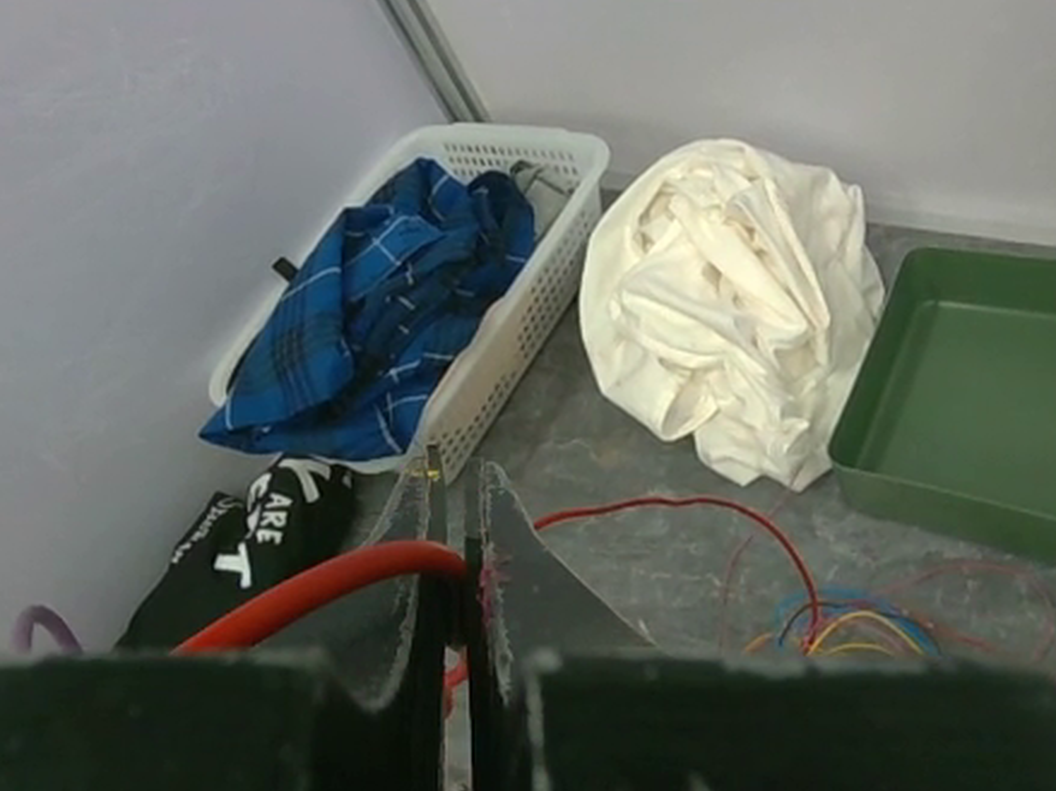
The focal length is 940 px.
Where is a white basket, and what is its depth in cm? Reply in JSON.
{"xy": [484, 373], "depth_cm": 73.8}
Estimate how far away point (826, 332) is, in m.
0.634
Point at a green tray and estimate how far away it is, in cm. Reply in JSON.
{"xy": [1045, 409], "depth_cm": 59.4}
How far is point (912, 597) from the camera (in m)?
0.563
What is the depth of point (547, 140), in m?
0.830
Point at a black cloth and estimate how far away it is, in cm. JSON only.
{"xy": [244, 546], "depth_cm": 74.3}
